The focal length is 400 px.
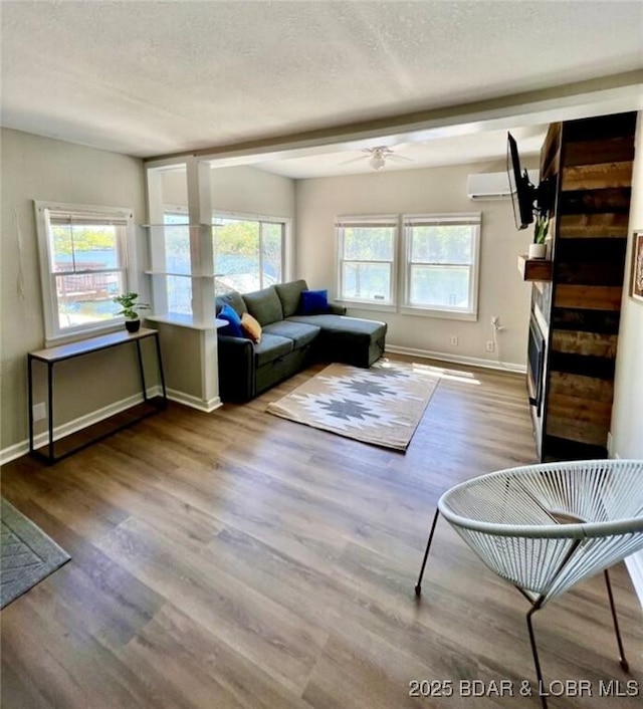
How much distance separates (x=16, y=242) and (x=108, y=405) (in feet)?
4.87

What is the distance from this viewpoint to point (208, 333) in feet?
12.1

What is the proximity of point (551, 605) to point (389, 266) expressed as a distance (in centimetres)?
453

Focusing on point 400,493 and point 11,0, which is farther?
point 400,493

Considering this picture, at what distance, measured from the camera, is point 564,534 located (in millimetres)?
1098

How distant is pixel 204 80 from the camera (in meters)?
2.02

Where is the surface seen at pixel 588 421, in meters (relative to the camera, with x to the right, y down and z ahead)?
(1.81, 0.45, 2.74)

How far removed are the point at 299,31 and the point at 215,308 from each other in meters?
2.78

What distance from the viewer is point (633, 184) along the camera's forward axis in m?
2.35

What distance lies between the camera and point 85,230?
11.0 ft

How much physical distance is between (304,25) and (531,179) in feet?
12.9

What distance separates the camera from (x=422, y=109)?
2424mm

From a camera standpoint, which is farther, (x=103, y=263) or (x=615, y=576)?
(x=103, y=263)

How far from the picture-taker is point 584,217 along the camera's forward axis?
8.29 ft

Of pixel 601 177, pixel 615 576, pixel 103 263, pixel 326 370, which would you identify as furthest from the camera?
pixel 326 370

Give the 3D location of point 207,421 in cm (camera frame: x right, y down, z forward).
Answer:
(-100, 59, 355)

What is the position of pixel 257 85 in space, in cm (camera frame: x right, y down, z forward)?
(-33, -138, 208)

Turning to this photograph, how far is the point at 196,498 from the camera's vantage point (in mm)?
2479

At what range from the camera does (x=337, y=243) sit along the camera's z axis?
5965 millimetres

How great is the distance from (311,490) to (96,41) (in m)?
2.47

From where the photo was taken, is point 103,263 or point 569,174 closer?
point 569,174

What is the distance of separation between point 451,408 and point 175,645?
2.98 m

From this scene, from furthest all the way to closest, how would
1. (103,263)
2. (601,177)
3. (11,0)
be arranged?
1. (103,263)
2. (601,177)
3. (11,0)
